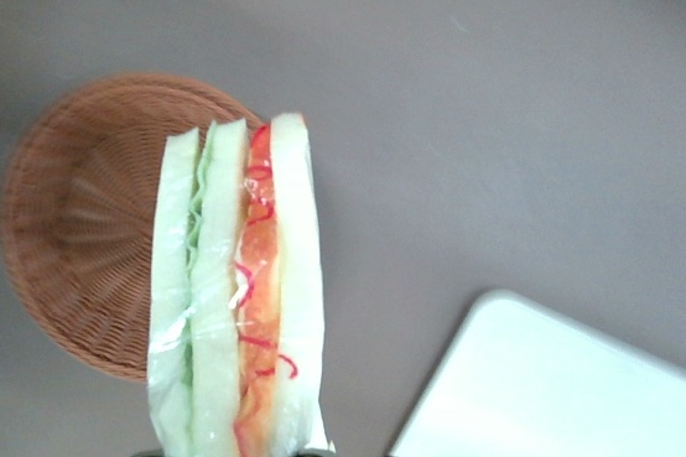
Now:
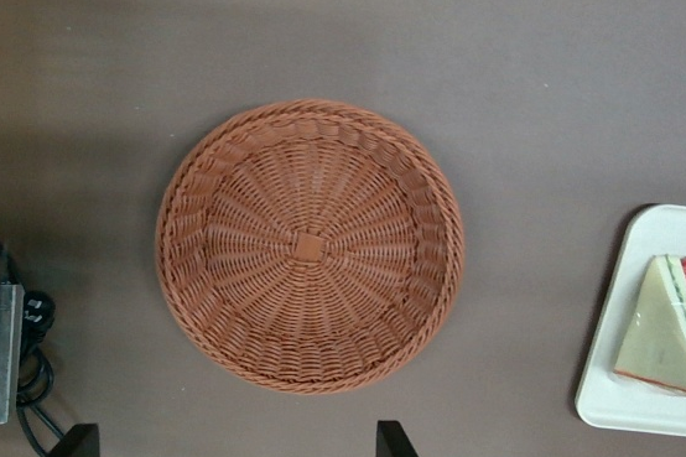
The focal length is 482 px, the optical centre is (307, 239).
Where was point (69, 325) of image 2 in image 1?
out of view
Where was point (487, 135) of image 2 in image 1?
[370, 181]
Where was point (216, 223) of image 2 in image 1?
[83, 178]
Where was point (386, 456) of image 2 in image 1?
on the gripper
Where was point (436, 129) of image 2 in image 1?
[324, 159]
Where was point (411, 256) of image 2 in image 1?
hidden
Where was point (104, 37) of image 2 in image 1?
out of view
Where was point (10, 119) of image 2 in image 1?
out of view
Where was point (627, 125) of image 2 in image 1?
[497, 214]
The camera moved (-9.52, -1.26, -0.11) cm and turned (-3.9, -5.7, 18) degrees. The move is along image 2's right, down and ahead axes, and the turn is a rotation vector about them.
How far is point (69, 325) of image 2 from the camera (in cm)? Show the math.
In image 1: out of view, so can't triangulate
Depth by eye ≈ 53.8 cm
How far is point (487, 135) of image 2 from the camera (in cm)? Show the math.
In image 1: (370, 181)
Lens distortion: small
Without the rotation = (370, 181) rotated by (3.9, 5.7, -18) degrees = (393, 122)
Shift in x = 393 - 487 = -94 px
Pixels from centre = 393 - 307 = 86 px
Depth = (focal length * move right - pixels from centre * move ahead) / shift = (482 * (-9.52) - 86 * (-0.11)) / (-94) = (-4588.64 - (-9.46)) / (-94) = -4579.18 / (-94) = 48.7 cm
